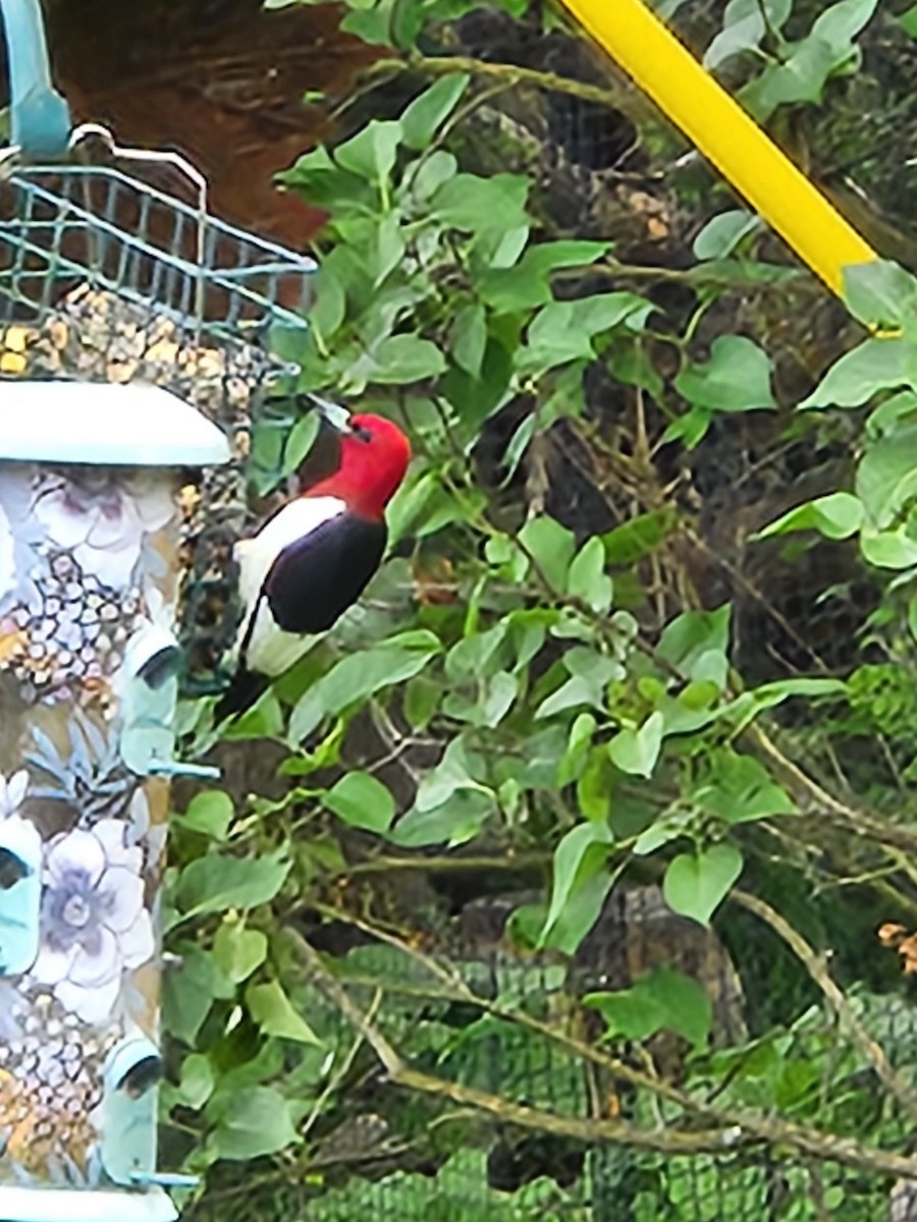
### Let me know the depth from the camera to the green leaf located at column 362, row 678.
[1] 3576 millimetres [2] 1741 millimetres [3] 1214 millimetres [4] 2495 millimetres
[4] 2495 millimetres

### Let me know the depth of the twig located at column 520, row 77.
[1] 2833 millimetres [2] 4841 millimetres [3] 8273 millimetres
[1] 2833 millimetres

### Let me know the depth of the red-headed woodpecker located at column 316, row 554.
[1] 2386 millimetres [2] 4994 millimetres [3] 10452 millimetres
[1] 2386 millimetres

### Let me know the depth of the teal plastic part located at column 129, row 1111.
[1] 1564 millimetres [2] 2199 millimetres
[2] 2199 millimetres

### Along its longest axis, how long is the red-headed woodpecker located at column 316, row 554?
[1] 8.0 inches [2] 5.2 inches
[1] 8.0 inches

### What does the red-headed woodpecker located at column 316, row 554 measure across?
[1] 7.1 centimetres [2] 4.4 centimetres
[1] 7.1 centimetres

